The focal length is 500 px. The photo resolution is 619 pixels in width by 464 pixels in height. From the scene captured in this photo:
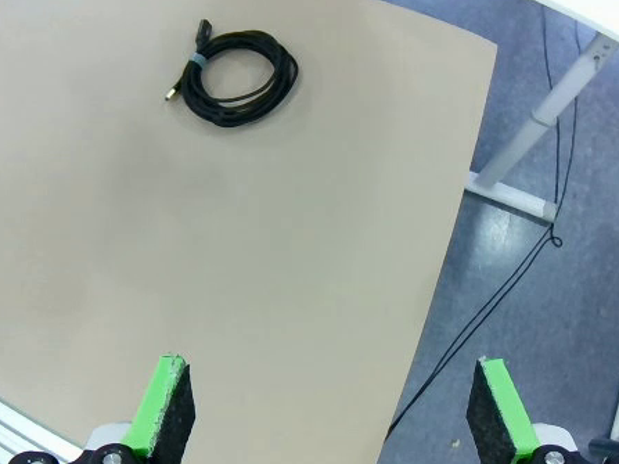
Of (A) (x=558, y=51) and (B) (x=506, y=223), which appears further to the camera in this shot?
(A) (x=558, y=51)

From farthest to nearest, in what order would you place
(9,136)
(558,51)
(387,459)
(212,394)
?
(558,51) > (387,459) > (9,136) > (212,394)

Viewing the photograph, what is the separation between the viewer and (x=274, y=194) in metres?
0.507

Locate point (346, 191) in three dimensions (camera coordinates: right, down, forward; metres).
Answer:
(0.038, -0.041, 0.510)

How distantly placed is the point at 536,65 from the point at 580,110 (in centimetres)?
23.0

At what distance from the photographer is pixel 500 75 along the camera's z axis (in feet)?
5.315

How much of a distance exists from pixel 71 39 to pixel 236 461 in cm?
53.6

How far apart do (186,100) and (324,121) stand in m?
0.152

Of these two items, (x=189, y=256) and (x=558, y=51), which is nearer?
(x=189, y=256)

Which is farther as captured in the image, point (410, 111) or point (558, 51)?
point (558, 51)

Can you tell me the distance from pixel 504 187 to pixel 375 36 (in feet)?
3.417

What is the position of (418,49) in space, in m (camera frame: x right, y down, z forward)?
(0.131, -0.220, 0.564)

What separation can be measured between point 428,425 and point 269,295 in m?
1.021

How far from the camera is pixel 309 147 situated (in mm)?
523

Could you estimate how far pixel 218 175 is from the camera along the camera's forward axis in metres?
0.512

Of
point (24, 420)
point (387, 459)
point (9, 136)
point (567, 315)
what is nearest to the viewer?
point (9, 136)

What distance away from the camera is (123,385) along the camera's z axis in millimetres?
448

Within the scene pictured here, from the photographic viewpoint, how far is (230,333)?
46.7 centimetres

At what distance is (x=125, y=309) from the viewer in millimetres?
470

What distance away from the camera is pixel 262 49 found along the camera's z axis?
539mm

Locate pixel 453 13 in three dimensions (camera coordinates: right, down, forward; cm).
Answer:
(53.5, -81.9, 169.5)

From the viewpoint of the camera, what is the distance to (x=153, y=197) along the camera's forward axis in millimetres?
503

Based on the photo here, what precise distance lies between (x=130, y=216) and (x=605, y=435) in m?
1.503
